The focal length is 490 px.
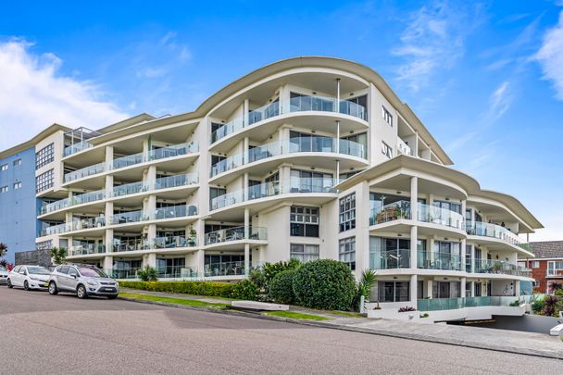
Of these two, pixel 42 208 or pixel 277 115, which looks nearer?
pixel 277 115

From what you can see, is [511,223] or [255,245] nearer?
[255,245]

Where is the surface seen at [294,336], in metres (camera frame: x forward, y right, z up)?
(12.98, 0.36, -3.99)

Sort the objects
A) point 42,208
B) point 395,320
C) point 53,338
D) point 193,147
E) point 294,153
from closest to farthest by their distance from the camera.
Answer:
point 53,338 → point 395,320 → point 294,153 → point 193,147 → point 42,208

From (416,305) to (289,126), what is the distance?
14.8 meters

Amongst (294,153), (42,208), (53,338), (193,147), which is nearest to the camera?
(53,338)

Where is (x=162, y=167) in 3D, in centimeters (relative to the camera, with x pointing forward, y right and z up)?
(4453, -1092, 187)

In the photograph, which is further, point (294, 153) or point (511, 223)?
point (511, 223)

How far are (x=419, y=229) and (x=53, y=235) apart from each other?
1575 inches

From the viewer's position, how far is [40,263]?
169ft

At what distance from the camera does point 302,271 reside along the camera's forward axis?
22516 millimetres

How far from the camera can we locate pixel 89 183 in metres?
50.7

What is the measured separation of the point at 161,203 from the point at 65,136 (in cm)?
1623

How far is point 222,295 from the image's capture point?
26672mm

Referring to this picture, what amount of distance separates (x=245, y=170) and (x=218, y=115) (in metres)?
7.76

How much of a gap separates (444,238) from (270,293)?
1253 centimetres

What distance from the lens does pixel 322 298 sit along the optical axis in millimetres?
21734

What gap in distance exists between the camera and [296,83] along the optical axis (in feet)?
112

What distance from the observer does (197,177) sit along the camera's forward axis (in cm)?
4088

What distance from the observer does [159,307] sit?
20.5 metres

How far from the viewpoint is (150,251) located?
41.5 metres

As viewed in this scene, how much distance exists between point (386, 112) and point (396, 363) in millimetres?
28716

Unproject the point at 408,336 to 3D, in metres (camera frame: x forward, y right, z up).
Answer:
(14.02, 3.68, -4.31)
